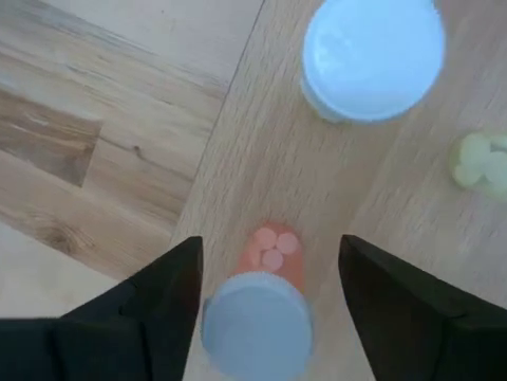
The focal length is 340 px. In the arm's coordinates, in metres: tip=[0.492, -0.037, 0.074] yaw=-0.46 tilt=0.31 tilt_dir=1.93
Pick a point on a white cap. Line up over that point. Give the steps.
White cap: at (256, 326)
Where the gripper would land: (272, 251)
Gap right in the image ≈ 0.001 m
Gap up in the image ≈ -0.007 m
Image right, in the arm's axes = (cos(yaw), sin(yaw)) = (cos(-0.46), sin(-0.46)) = (0.896, -0.444)
Image up, in the arm's axes = (-sin(yaw), cos(yaw)) = (0.444, 0.896)
Move = gap right · image right + gap up · image up = 0.001 · (0.896, -0.444) + (-0.007) · (0.444, 0.896) = (-0.002, -0.007) m
Goal = tip + move = (0.492, -0.037) + (-0.002, -0.007) = (0.490, -0.044) m
Length of the move = √((-0.002)² + (-0.007)²) = 0.007 m
Already lined up (within 0.02 m)? 0.007 < 0.02, so yes
